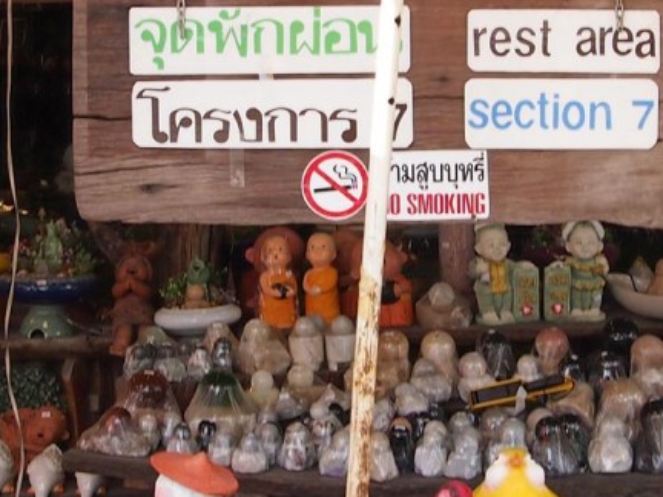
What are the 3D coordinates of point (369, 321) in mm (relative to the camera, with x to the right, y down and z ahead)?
(68, 130, 2862)

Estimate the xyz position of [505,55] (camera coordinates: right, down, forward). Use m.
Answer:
(0.39, -0.43, 3.53)

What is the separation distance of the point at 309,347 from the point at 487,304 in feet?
2.03

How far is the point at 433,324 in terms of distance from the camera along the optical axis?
16.5 feet

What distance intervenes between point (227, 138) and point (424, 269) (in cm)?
221

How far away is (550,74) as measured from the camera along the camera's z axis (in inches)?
139

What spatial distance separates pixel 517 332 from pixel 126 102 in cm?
184

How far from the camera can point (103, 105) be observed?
3539 mm

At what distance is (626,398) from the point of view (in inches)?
173

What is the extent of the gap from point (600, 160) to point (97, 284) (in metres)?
2.29

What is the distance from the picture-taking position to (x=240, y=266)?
5.59 m

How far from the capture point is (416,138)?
3525 millimetres

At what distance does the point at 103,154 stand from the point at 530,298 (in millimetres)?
1891

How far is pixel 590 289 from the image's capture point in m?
5.04

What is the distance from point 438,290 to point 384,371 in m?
0.49

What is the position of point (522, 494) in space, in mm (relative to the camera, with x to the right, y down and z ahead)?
(447, 573, 3729)

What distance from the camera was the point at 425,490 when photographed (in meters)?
4.13

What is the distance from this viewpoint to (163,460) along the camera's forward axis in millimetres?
3444
